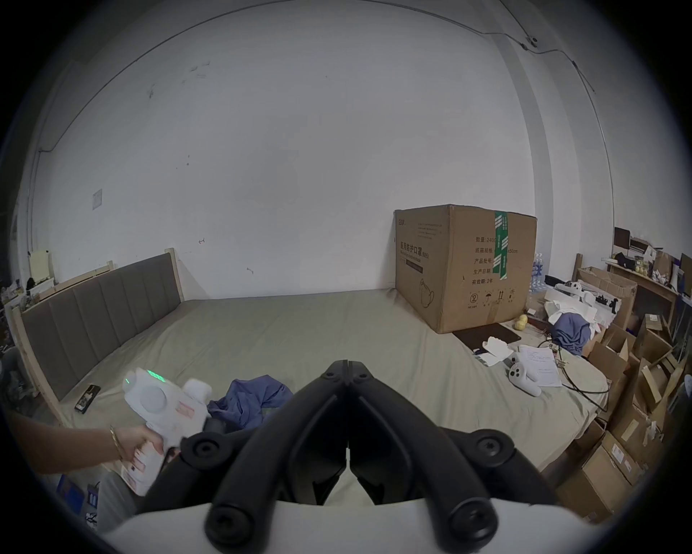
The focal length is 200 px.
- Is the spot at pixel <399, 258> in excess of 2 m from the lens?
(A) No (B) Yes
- A
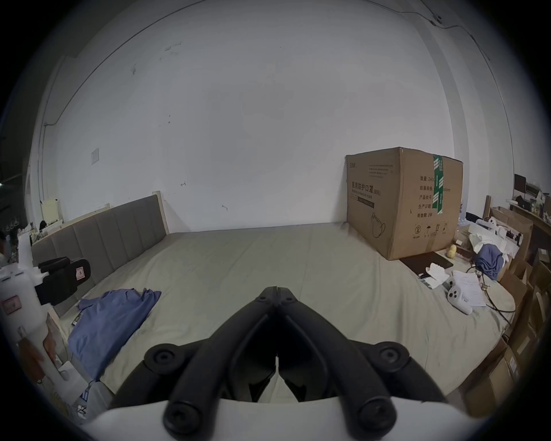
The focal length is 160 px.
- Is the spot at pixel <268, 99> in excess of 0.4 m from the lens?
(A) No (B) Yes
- B
